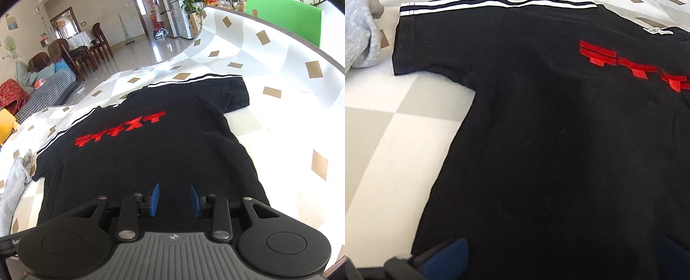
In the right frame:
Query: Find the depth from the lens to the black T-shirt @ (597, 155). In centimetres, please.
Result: 20.2 cm
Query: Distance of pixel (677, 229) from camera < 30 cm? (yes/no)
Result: Yes
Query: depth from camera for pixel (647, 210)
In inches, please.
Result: 6.9 in
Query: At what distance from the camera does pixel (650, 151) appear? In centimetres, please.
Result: 21.0 cm
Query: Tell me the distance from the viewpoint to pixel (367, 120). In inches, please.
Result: 8.4 in
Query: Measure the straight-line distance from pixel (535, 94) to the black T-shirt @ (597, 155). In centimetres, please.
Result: 7.2 cm
